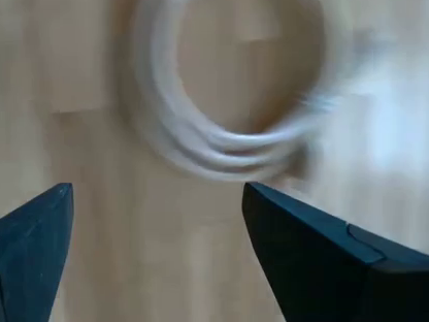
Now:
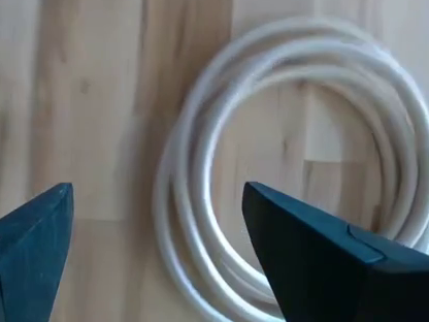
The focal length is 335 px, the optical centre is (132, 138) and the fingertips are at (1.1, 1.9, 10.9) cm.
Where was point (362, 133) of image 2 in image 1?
[288, 13]
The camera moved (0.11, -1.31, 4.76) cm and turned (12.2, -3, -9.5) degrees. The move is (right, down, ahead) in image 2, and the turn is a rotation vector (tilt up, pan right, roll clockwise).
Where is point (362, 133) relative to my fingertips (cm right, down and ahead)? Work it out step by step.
Match in image 1: (288, 13)
Lens distortion: small
With the camera's turn undone = (288, 13) rotated by (-12.2, 3, 9.5) degrees = (314, 115)
Shift in x = 314 - 362 = -48 px
Pixels from centre = 314 - 132 = 182 px
Depth = (focal length * move right - pixels from centre * move ahead) / shift = (335 * 0.11 - 182 * 4.76) / (-48) = (36.85 - 866.32) / (-48) = -829.47 / (-48) = 17.3 cm
Right of the camera = (x - centre x) * depth / focal length = (362 - 132) * 17.3 / 335 = 11.9 cm
Down from the camera = (y - centre y) * depth / focal length = (133 - 138) * 17.3 / 335 = -0.3 cm
Offset = (right, down, depth) - fingertips = (11.9, -0.3, 17.3) - (1.1, 1.9, 10.9) = (10.8, -2.2, 6.4) cm
Between the fingers? no
